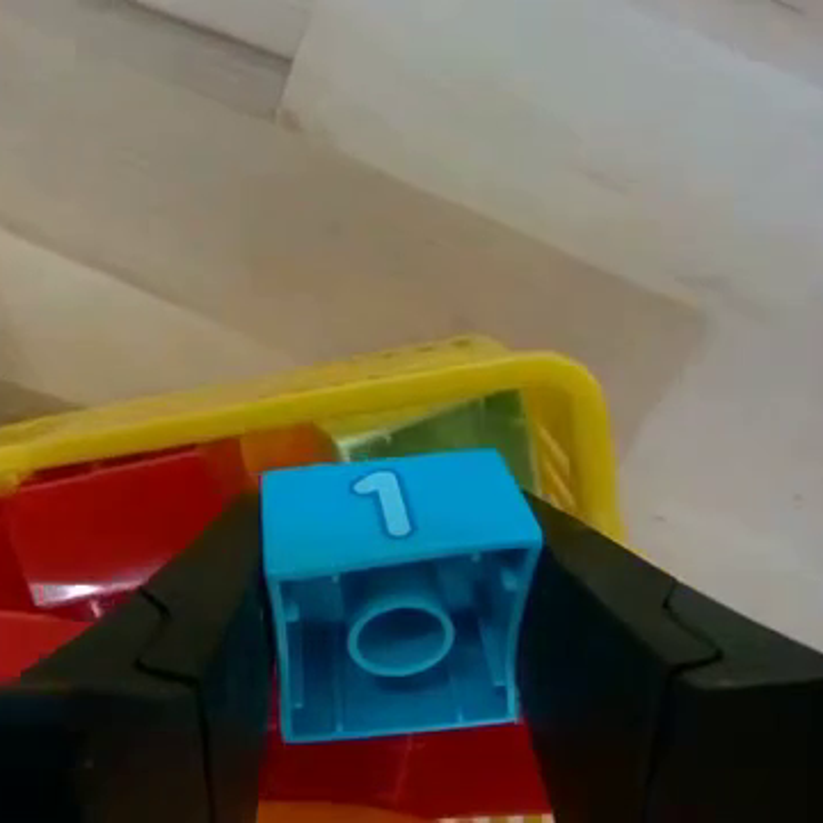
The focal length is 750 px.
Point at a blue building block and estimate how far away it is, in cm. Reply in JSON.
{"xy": [405, 540], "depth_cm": 8.6}
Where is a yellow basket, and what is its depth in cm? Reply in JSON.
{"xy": [430, 376], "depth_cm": 10.4}
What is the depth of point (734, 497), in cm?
16.1
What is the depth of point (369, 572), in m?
0.090
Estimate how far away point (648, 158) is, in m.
0.140
